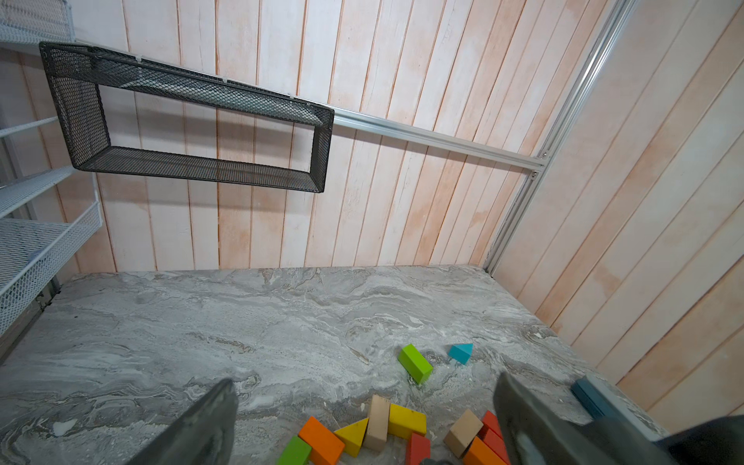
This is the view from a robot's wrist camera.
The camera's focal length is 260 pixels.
TCP centering move for the yellow brick seen at 407,422 (cm; use signs: + is right and up) = [6.2, -31.4]
axial distance tip to the yellow brick seen at 407,422 (cm) = 16.6
